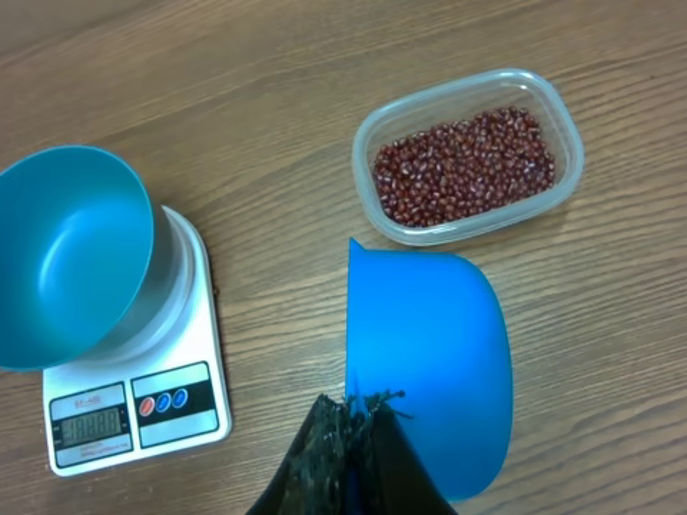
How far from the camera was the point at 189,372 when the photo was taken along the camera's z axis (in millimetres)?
378

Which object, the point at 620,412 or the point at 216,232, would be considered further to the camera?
the point at 216,232

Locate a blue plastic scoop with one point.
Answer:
(432, 356)

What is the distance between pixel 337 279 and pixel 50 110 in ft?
1.239

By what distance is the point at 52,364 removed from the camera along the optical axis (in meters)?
0.318

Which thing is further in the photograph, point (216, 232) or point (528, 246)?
point (216, 232)

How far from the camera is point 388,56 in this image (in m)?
0.454

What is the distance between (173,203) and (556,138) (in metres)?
0.341

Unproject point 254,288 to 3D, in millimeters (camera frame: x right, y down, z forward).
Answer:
(-78, 27, 411)

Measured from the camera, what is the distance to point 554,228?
376 millimetres

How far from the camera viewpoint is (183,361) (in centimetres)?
38.1

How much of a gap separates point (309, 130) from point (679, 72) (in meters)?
0.337

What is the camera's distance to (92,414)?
0.385 m

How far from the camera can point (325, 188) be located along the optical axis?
42.6cm

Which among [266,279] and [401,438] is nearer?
[401,438]

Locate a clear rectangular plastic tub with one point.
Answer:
(564,128)

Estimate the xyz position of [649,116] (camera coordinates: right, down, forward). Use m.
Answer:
(0.266, -0.122, 0.388)

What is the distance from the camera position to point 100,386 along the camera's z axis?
388 millimetres

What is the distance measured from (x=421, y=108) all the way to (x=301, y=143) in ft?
0.434

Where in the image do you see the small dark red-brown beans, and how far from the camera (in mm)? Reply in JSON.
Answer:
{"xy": [461, 162], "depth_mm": 357}
